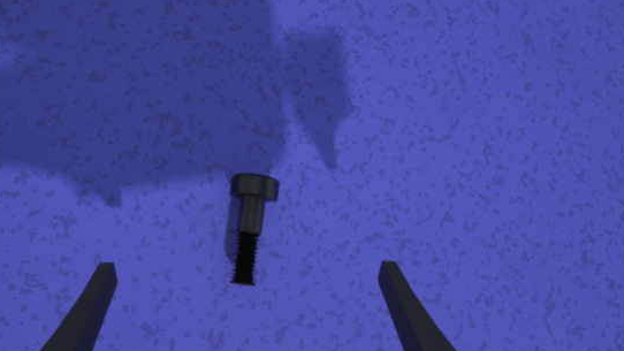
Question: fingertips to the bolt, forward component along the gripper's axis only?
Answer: 2.8 cm

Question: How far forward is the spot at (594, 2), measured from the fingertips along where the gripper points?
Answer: 16.1 cm

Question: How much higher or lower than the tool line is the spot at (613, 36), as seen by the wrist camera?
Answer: up 5.9 cm

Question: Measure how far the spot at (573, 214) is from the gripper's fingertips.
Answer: 19.8 cm

